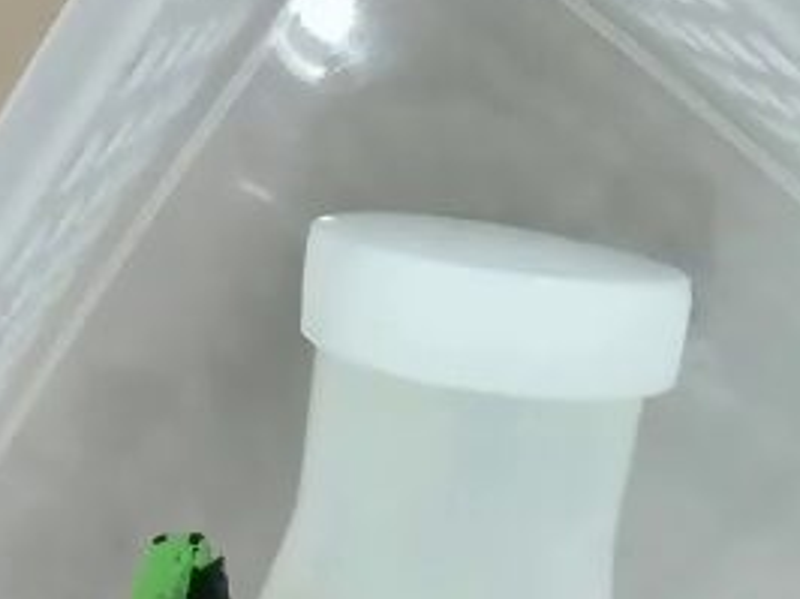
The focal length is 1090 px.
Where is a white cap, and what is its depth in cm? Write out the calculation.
Position in the image: (434, 299)
Endpoints: (305, 282), (683, 336)
Apparent size = sqrt((683 - 305)**2 + (336 - 282)**2) = 382 px
Actual size ~ 4.7 cm
Depth = focal length * actual size / apparent size = 1090 * 4.7 / 382 = 13.4 cm
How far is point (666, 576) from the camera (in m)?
0.20
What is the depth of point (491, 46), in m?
0.16
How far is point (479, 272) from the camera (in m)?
0.12
